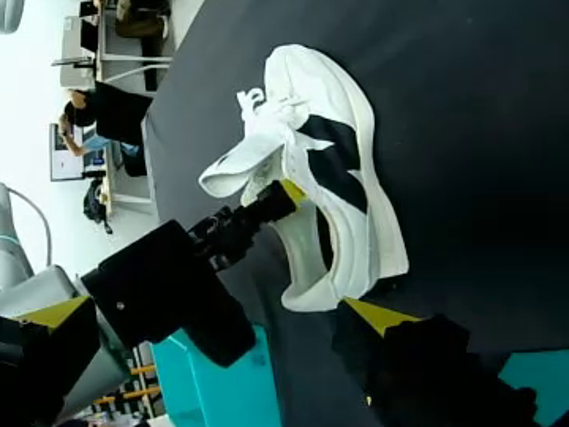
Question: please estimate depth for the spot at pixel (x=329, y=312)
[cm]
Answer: 41.7

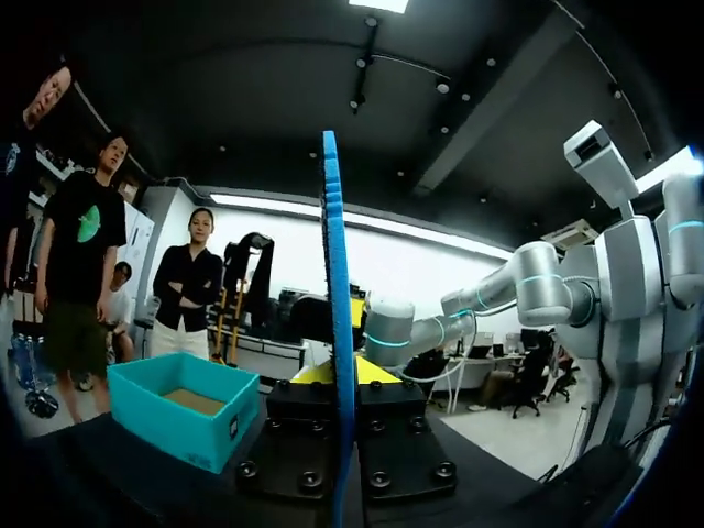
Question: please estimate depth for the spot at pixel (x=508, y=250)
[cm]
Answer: 330.5

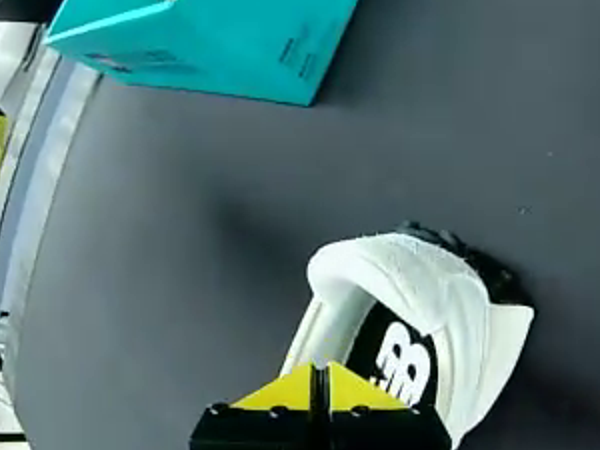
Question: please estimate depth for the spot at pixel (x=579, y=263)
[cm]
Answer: 18.1

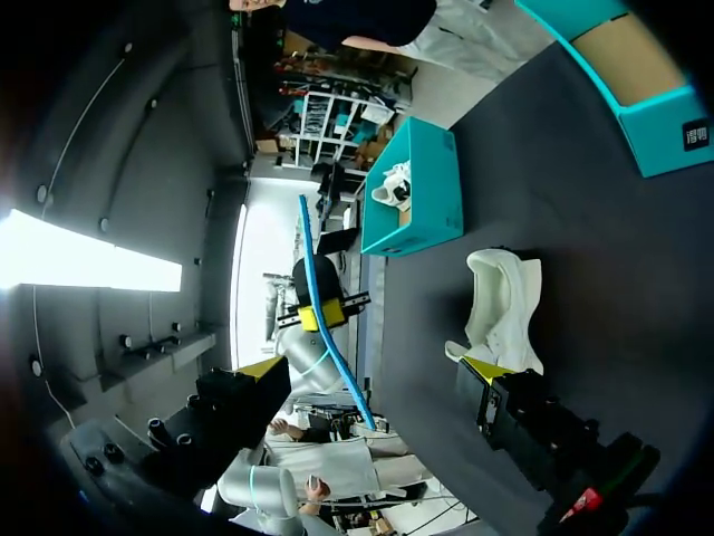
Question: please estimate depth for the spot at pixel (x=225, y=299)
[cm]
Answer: 411.2

